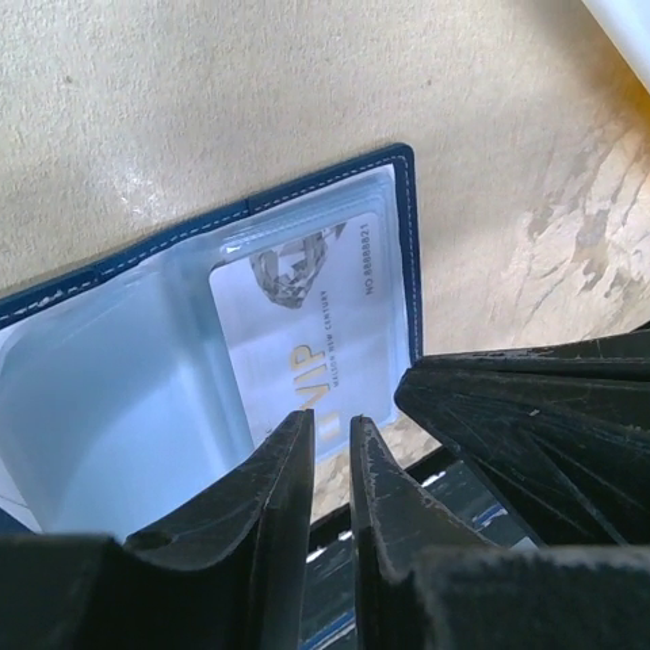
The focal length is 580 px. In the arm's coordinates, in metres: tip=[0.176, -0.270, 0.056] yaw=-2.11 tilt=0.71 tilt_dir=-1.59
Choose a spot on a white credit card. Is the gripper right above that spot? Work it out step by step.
White credit card: at (308, 325)
Where the gripper would land: (258, 359)
Offset right in the picture ≈ 0.018 m
Offset up in the picture ≈ 0.005 m
Picture right, in the arm's axes = (cos(yaw), sin(yaw)) = (cos(-2.11), sin(-2.11)) = (-0.513, -0.858)
Picture up, in the arm's axes = (-sin(yaw), cos(yaw)) = (0.858, -0.513)
Move = offset right * picture right + offset up * picture up = 0.018 * (-0.513, -0.858) + 0.005 * (0.858, -0.513) = (-0.005, -0.018) m
Goal = tip + move = (0.176, -0.270) + (-0.005, -0.018) = (0.171, -0.288) m
Distance to move = sqrt((-0.005)^2 + (-0.018)^2) = 0.019 m
Lined up (within 0.02 m)? 0.019 < 0.02, so yes
